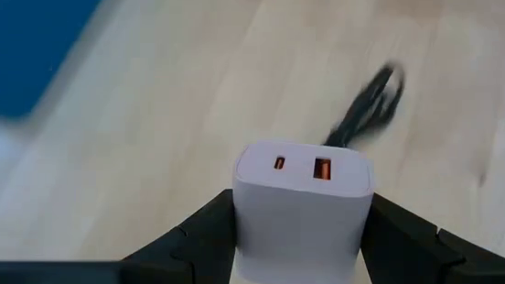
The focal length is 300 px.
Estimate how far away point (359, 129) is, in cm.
20.1
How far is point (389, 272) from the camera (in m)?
0.076
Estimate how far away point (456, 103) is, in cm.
20.1
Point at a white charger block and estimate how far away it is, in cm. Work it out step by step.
Location: (300, 211)
Opposite edges: (235, 210), (363, 225)
Span in pixels = sqrt((363 - 235)^2 + (225 - 210)^2) = 129 px
Actual span: about 3.8 cm
Distance from the camera = focal length * actual span / span in pixels = 300 * 3.8 / 129 = 8.8 cm
